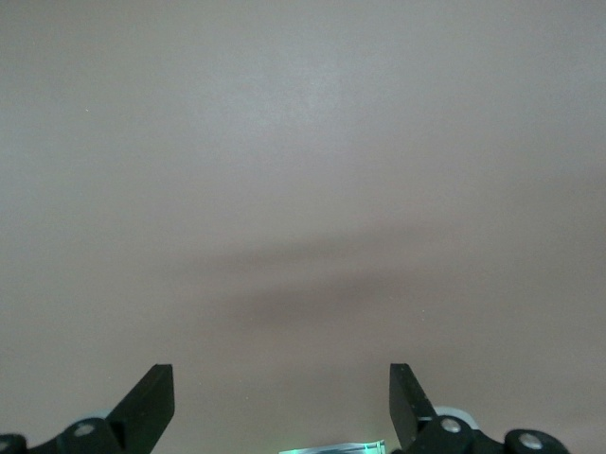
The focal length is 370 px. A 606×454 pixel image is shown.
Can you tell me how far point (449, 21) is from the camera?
0.528 metres

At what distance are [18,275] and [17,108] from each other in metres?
0.264

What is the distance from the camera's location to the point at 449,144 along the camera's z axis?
0.563 metres

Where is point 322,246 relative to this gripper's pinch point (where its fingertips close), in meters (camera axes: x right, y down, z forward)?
(0.037, -0.038, 0.428)

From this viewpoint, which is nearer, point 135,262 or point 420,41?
point 420,41

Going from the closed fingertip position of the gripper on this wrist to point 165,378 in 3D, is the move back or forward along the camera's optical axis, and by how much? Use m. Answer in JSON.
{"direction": "back", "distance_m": 0.022}

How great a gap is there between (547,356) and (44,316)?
86.6 cm

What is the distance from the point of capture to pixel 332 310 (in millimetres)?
614

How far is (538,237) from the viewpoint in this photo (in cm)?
59.4

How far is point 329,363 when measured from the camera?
2.078ft

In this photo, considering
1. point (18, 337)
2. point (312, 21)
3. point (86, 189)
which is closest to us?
point (312, 21)

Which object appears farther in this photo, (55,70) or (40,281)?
(40,281)

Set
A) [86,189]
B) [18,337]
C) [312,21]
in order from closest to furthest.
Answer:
[312,21] → [86,189] → [18,337]

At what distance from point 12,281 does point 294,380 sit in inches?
19.56

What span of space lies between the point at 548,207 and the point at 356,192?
0.312 m

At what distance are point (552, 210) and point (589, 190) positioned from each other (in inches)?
2.51

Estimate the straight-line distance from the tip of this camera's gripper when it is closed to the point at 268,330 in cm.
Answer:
47.1

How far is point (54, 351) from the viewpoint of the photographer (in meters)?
0.622

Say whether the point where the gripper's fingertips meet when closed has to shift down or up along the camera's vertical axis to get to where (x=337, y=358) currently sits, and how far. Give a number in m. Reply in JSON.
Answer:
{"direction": "down", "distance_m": 0.158}

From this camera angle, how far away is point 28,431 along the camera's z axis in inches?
25.66

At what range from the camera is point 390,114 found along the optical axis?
553 millimetres

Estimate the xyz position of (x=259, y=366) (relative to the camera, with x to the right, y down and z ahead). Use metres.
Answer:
(-0.080, 0.234, 0.633)

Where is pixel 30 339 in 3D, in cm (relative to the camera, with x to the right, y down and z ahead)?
(-46.7, 18.3, 61.7)

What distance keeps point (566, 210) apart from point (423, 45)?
0.348 m

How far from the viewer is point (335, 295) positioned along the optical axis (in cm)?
60.9

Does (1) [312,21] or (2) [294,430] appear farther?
(2) [294,430]

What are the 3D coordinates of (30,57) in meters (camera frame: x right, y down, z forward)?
(-0.399, -0.253, 0.529)
